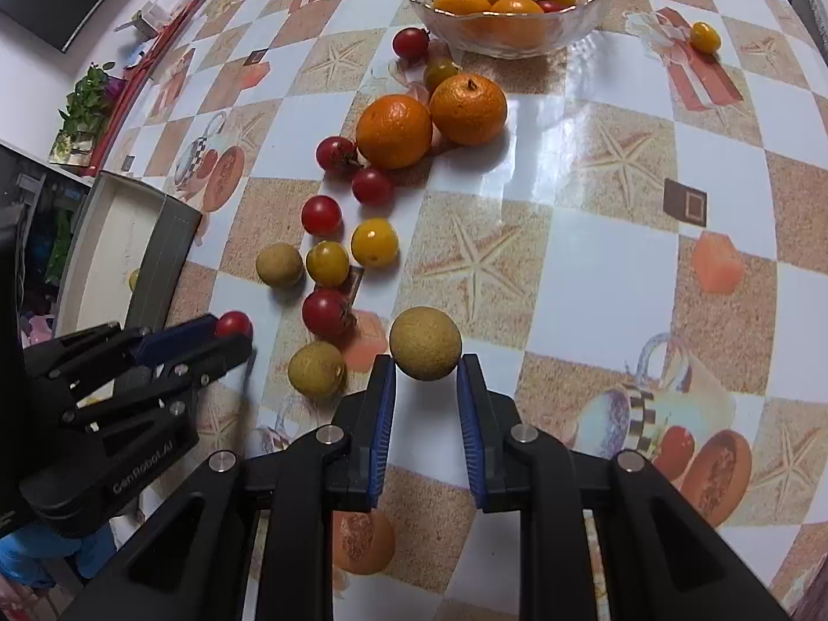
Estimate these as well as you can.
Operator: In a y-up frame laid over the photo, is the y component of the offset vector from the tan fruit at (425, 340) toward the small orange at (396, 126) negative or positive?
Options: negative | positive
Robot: positive
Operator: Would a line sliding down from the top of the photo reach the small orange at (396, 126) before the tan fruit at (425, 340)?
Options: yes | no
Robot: yes
